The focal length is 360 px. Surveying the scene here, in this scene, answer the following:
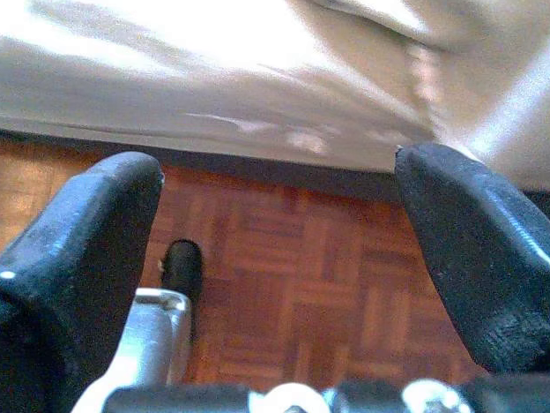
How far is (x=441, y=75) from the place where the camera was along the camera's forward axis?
227 millimetres

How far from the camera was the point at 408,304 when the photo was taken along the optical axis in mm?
706

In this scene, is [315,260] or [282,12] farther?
[315,260]

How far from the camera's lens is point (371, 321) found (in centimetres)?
69.9

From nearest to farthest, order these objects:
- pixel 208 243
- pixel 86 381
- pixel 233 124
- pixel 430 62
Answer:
pixel 86 381, pixel 430 62, pixel 233 124, pixel 208 243

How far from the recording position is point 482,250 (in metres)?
0.065

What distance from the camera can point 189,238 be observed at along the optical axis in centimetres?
67.3

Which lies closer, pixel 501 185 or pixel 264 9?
pixel 501 185

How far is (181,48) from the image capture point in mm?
250

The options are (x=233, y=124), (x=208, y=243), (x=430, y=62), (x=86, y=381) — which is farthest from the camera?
(x=208, y=243)

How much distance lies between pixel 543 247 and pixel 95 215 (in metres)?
0.078

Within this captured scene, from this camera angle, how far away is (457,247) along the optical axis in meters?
0.073

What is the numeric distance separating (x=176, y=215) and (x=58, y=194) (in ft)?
2.044

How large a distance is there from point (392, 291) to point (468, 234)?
68.8cm

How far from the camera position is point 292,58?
0.253m

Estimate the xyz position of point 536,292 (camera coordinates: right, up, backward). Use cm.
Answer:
(4.2, -1.4, -5.5)

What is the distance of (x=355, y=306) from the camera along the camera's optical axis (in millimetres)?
698

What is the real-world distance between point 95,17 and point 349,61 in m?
0.181

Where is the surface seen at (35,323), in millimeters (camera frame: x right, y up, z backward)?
(-37, -18, -54)

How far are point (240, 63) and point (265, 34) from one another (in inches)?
1.11

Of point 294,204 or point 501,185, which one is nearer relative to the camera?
point 501,185

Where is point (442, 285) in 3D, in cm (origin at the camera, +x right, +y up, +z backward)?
(3.8, -1.8, -7.9)

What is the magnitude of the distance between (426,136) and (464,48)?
0.215 feet
